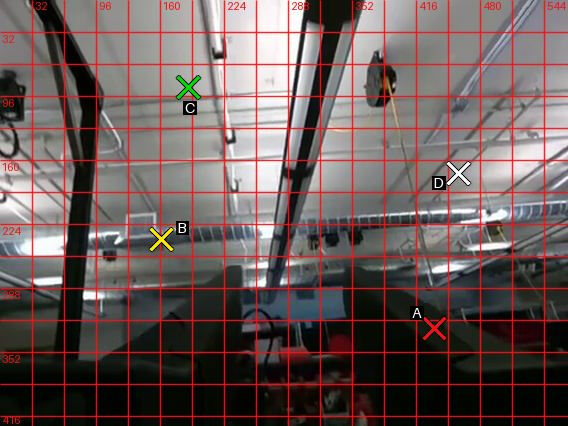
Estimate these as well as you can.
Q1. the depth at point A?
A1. ~0.07 m

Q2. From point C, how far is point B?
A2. ~2.22 m

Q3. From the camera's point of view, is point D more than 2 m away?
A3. yes

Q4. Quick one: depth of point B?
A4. ~4.30 m

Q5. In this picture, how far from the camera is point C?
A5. ~2.56 m

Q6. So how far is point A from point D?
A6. ~4.25 m

